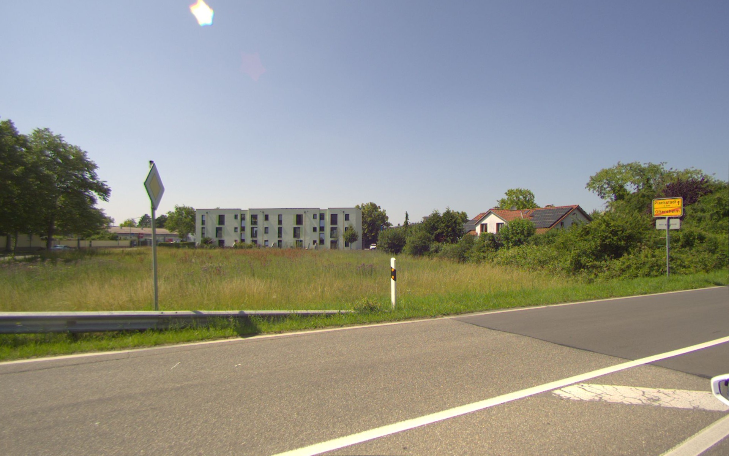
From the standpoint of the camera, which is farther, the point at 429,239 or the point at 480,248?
the point at 429,239

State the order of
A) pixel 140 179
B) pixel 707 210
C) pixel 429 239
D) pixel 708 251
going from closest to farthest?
1. pixel 140 179
2. pixel 708 251
3. pixel 707 210
4. pixel 429 239

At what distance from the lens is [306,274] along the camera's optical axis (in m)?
21.5

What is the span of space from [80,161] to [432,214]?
1806 inches

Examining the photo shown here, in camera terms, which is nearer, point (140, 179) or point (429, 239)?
point (140, 179)

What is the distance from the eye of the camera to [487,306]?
866cm

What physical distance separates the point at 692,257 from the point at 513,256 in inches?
469

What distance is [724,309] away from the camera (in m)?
7.96

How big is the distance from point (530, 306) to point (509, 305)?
0.44 meters

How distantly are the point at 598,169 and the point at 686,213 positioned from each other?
1084 cm

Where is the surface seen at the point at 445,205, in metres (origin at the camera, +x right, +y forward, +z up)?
(10.70, 51.38, 3.34)

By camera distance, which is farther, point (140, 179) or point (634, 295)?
point (634, 295)

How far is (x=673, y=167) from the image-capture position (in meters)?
32.8

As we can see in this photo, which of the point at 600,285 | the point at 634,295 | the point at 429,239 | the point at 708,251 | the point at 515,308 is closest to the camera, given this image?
the point at 515,308

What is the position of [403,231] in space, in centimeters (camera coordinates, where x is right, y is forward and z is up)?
(561, 5742, -6)

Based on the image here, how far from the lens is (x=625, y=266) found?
18958mm

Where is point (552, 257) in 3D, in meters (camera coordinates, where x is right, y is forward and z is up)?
(12.13, 24.48, -1.65)

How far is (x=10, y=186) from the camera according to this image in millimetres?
36663

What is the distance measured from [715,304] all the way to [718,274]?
854 cm

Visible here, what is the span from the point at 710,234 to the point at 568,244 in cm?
696

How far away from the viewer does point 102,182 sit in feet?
169

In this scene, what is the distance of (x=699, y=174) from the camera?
25.8 m

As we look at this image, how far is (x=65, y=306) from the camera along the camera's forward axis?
36.7 feet
